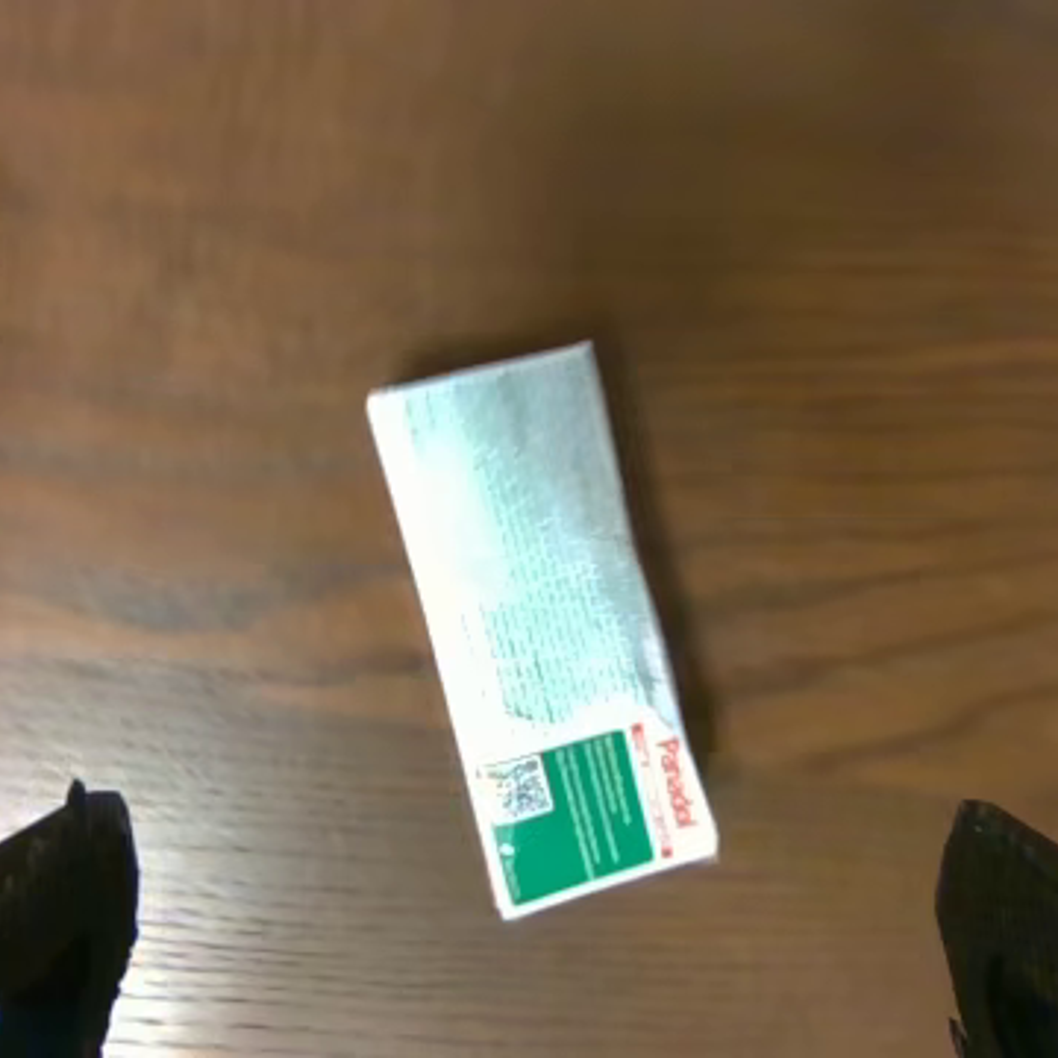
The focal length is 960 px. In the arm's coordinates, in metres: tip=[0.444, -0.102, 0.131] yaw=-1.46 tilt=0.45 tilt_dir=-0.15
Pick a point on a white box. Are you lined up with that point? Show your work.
White box: pixel (542, 624)
Spot straight below the gripper: (470, 689)
Offset right in the image: about 0.016 m
Offset up in the image: about 0.014 m
Image right, in the arm's axes = (cos(yaw), sin(yaw)) = (cos(-1.46), sin(-1.46)) = (0.111, -0.994)
Image up, in the arm's axes = (-sin(yaw), cos(yaw)) = (0.994, 0.111)
Move = offset right * image right + offset up * image up = 0.016 * (0.111, -0.994) + 0.014 * (0.994, 0.111) = (0.016, -0.014) m
Goal = tip + move = (0.444, -0.102) + (0.016, -0.014) = (0.460, -0.116) m
Distance to move = sqrt(0.016^2 + (-0.014)^2) = 0.021 m
Lined up (within 0.02 m)? 0.021 >= 0.02, so no
